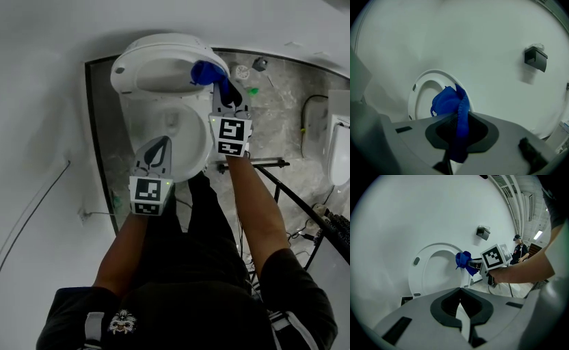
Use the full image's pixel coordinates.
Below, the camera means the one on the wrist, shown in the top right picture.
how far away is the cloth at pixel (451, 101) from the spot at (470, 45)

approx. 43.3 centimeters

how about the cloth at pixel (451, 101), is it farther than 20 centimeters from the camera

no

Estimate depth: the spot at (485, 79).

approx. 35.4 centimeters

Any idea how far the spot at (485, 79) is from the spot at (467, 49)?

approx. 26.7 centimeters

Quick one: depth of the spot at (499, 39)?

approx. 25.8 centimeters

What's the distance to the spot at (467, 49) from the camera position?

approx. 36.3 centimeters

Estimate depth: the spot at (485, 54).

approx. 32.3 centimeters

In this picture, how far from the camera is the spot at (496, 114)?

approx. 35.4 centimeters

